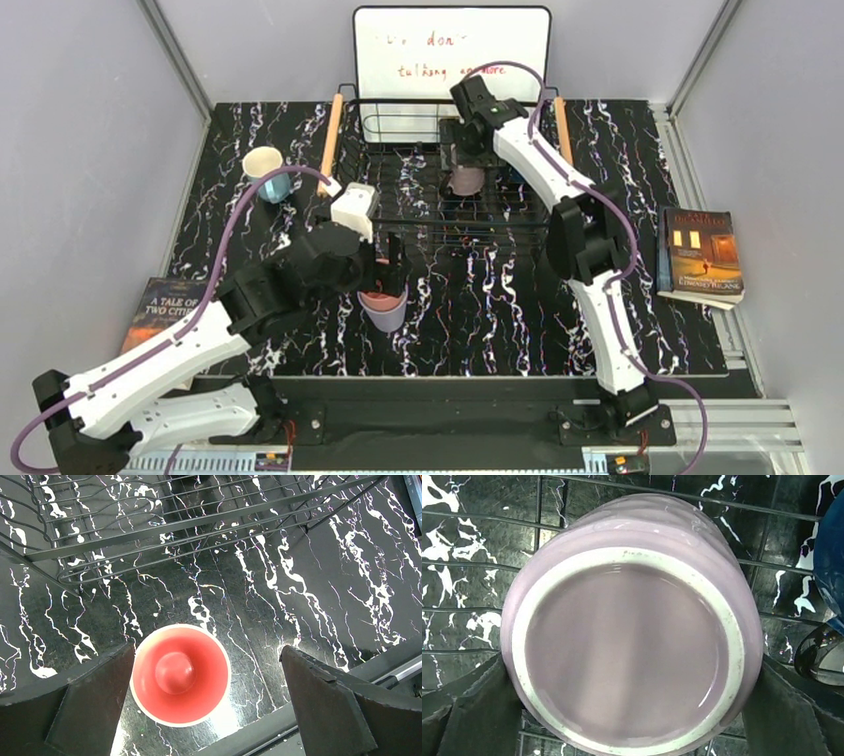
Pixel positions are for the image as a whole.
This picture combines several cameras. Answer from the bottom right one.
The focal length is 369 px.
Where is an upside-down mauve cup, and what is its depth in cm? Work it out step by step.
Position in the image: (630, 648)
Edges: (567, 527), (699, 746)
Size in pixels = sqrt((699 - 567)^2 + (746 - 527)^2) = 256 px
Real size ≈ 8.0 cm
Depth = focal length * real size / size in pixels = 369 * 8.0 / 256 = 11.5 cm
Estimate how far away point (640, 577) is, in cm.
10.2
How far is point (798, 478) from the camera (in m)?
0.191
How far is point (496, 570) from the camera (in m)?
0.222
